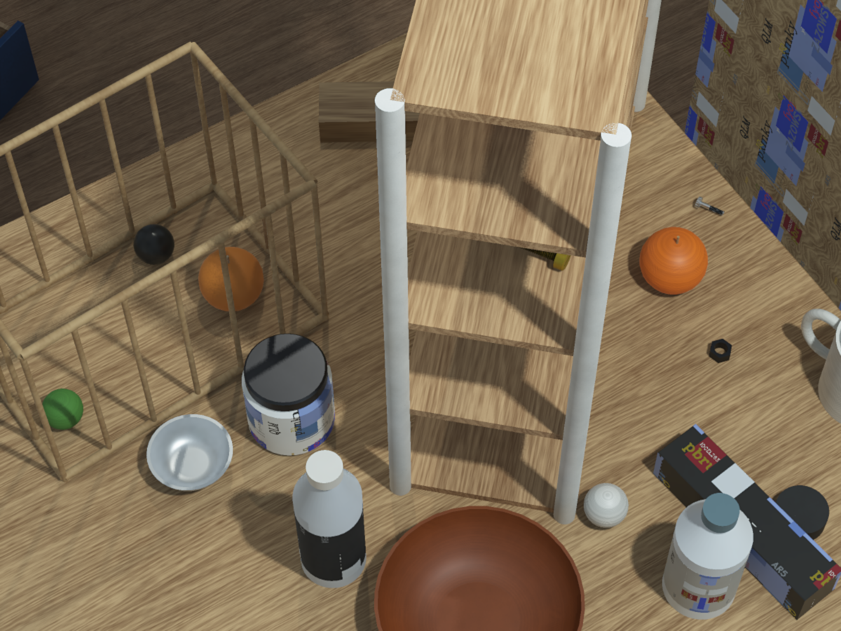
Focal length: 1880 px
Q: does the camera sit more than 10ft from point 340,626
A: No.
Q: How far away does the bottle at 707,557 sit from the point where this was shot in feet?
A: 5.1ft.
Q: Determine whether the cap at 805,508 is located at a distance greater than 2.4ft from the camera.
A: Yes.
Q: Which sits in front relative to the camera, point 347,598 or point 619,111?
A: Point 619,111.
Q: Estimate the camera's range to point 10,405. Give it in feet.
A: 5.7ft.
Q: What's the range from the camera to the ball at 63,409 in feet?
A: 5.6ft.
